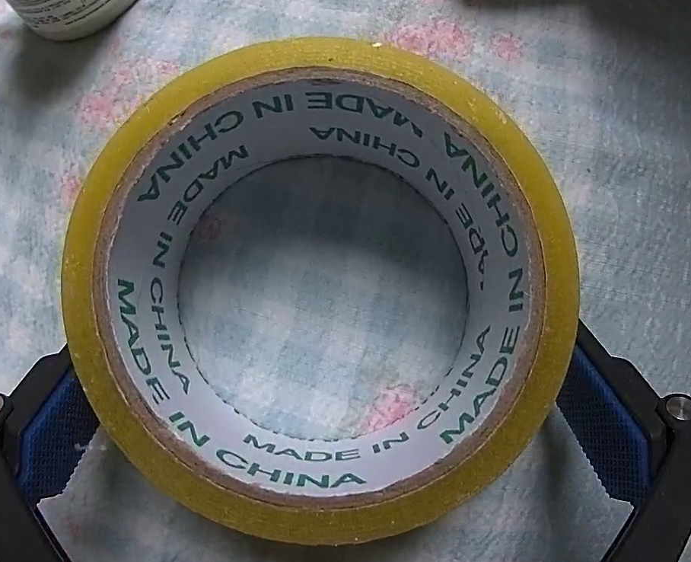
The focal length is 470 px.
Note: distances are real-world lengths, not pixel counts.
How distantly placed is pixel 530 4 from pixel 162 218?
0.419 ft

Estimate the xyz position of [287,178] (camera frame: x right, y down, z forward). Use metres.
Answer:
(-0.015, -0.026, 0.118)

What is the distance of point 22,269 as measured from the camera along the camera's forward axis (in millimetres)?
116

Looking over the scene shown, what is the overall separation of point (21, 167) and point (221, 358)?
0.088 metres

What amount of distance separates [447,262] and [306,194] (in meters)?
0.040

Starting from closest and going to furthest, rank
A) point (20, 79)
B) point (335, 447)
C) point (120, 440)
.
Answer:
point (120, 440), point (335, 447), point (20, 79)

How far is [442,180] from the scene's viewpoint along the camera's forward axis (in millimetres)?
101

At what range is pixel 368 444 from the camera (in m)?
0.101

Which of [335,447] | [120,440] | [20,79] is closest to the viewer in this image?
[120,440]

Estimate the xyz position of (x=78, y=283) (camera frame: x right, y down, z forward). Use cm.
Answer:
(-4.9, 0.3, 7.7)

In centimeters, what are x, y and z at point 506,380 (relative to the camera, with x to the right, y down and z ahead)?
(2.8, 1.9, 7.9)

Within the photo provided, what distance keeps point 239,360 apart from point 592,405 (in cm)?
8.1

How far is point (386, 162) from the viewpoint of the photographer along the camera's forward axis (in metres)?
0.111

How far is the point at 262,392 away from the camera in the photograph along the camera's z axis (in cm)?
11.2

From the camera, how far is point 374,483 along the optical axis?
0.077 metres

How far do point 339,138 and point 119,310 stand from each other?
6.2 cm

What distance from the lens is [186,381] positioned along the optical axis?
0.099m

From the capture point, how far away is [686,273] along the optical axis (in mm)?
114

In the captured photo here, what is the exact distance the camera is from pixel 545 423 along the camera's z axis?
11.1cm

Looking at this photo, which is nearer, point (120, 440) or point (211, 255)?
point (120, 440)

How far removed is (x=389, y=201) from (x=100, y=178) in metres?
0.069
